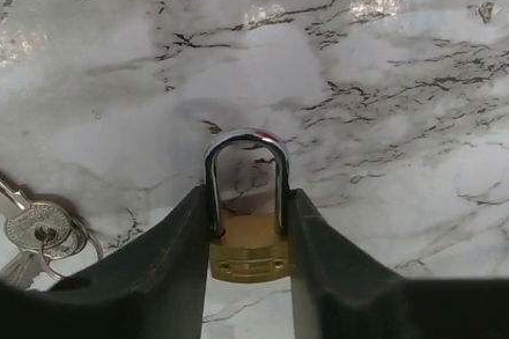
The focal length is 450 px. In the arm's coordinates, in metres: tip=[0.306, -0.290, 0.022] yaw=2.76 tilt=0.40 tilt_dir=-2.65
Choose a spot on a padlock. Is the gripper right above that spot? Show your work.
Padlock: at (249, 248)
Going straight down, the gripper lands at: (245, 184)
Offset right in the image ~ -0.002 m
Offset up in the image ~ -0.018 m
Image right, in the arm's axes = (cos(yaw), sin(yaw)) = (cos(2.76), sin(2.76)) = (-0.928, 0.372)
Image up, in the arm's axes = (-sin(yaw), cos(yaw)) = (-0.372, -0.928)
Move = offset right * image right + offset up * image up = -0.002 * (-0.928, 0.372) + (-0.018) * (-0.372, -0.928) = (0.009, 0.016) m
Goal = tip + move = (0.306, -0.290) + (0.009, 0.016) = (0.315, -0.274) m
Length of the move = sqrt(0.009**2 + 0.016**2) = 0.018 m
Lined up (within 0.02 m)? 0.018 < 0.02, so yes
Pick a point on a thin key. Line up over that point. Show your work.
Thin key: at (9, 201)
Going straight down, the gripper lands at: (245, 184)
Offset right in the image ~ -0.072 m
Offset up in the image ~ 0.009 m, after correcting for the viewing angle (in raw pixels, the point is below the landing spot)
Image right, in the arm's axes = (cos(yaw), sin(yaw)) = (cos(2.76), sin(2.76)) = (-0.928, 0.372)
Image up, in the arm's axes = (-sin(yaw), cos(yaw)) = (-0.372, -0.928)
Move = offset right * image right + offset up * image up = -0.072 * (-0.928, 0.372) + 0.009 * (-0.372, -0.928) = (0.063, -0.035) m
Goal = tip + move = (0.306, -0.290) + (0.063, -0.035) = (0.369, -0.325) m
Length of the move = sqrt(0.063**2 + (-0.035)**2) = 0.072 m
Lined up before moving (within 0.02 m)? 0.072 >= 0.02, so no
